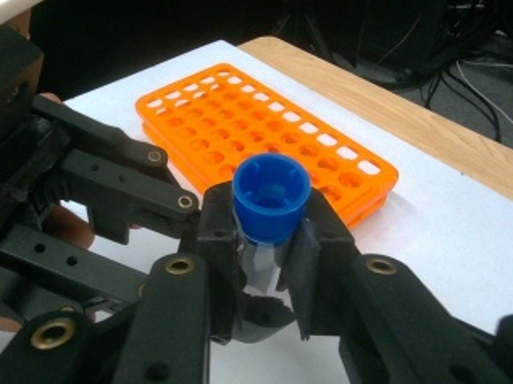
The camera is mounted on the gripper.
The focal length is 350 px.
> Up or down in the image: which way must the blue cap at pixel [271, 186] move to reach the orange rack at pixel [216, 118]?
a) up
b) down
a)
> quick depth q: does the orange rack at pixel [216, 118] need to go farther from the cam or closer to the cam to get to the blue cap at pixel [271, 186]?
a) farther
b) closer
b)
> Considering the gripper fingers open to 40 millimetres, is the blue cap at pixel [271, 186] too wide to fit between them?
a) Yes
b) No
b)
